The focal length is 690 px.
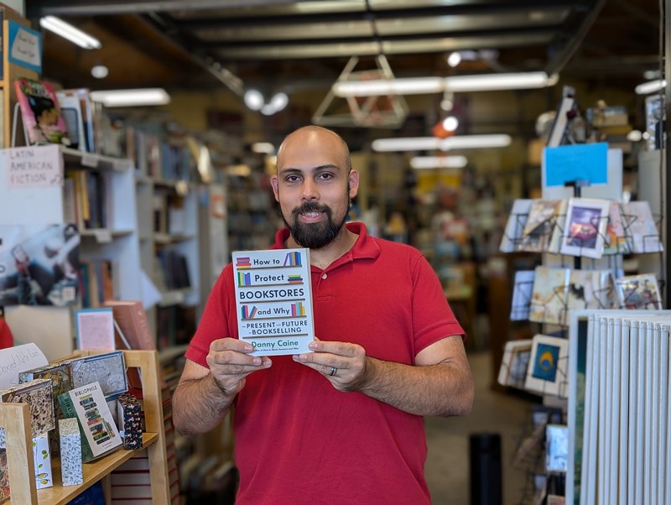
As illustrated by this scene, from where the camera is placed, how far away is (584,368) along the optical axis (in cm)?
266

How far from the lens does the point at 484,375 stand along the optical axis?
27.9 feet

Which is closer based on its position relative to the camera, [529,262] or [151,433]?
[151,433]

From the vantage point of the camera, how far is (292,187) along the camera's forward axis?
6.62ft

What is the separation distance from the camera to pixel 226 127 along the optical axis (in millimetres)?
12516

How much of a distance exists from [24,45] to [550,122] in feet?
9.31

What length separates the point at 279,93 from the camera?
897cm

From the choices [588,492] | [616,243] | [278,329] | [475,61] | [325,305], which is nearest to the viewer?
[278,329]

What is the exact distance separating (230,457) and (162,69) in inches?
268

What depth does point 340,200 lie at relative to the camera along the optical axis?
79.5 inches

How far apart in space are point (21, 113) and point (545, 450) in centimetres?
269

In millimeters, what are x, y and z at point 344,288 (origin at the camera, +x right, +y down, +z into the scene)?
(26, 106, 2039)

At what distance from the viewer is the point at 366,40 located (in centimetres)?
580

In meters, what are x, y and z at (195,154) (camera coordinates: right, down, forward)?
(-1.14, -0.79, 5.56)

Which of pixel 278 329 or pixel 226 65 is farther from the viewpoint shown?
pixel 226 65

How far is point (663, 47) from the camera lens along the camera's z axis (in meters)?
2.84

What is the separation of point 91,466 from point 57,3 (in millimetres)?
2460

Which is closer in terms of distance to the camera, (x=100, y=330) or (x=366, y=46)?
(x=100, y=330)

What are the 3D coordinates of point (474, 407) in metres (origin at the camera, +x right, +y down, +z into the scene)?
(1.42, 1.58, 7.04)

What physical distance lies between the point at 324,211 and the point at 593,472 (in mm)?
1392

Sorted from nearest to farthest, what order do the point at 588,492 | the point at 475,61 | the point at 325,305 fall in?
the point at 325,305 < the point at 588,492 < the point at 475,61

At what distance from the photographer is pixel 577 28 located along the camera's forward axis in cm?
489

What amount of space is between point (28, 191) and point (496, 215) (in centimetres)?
1262
